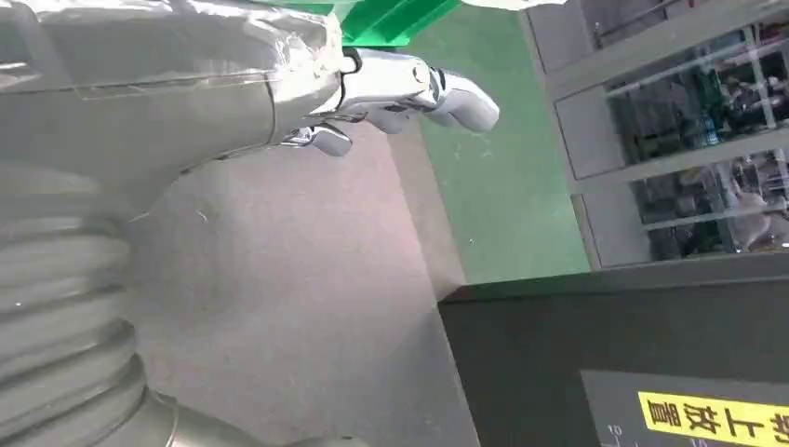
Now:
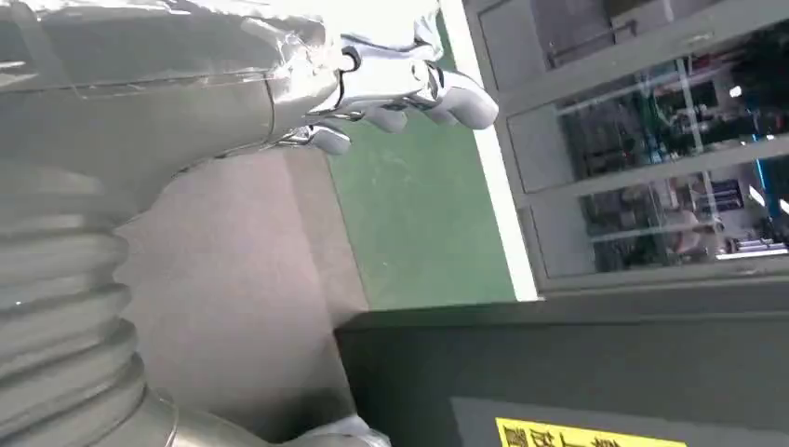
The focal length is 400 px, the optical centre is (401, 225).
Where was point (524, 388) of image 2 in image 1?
[676, 357]
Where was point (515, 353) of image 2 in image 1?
[666, 318]
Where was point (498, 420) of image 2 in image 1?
[641, 394]
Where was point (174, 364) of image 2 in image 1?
[301, 330]
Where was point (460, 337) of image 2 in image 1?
[594, 303]
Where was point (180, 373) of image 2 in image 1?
[307, 340]
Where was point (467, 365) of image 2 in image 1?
[602, 334]
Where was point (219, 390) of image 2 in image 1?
[341, 359]
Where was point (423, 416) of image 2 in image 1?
[545, 391]
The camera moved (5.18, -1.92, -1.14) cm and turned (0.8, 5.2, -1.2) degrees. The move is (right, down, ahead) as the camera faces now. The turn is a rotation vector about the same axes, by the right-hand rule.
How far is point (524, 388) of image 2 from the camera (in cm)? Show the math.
Same point in image 1: (676, 357)
Lens distortion: small
With the camera's turn undone = (676, 357) rotated by (-0.8, -5.2, 1.2) degrees = (624, 361)
Disparity in x = 624 - 524 = 100 px
Pixels from centre = 624 - 401 = 223 px
Depth = (focal length * move right - pixels from centre * move ahead) / disparity = (400 * 5.18 - 223 * (-1.14)) / 100 = (2072 - (-254.22)) / 100 = 2326.22 / 100 = 23.3 cm
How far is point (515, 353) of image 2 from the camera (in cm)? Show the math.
Same point in image 1: (666, 318)
Lens distortion: small
With the camera's turn undone = (666, 318) rotated by (-0.8, -5.2, 1.2) degrees = (615, 324)
Disparity in x = 615 - 515 = 100 px
Pixels from centre = 615 - 401 = 214 px
Depth = (focal length * move right - pixels from centre * move ahead) / disparity = (400 * 5.18 - 214 * (-1.14)) / 100 = (2072 - (-243.96)) / 100 = 2315.96 / 100 = 23.2 cm
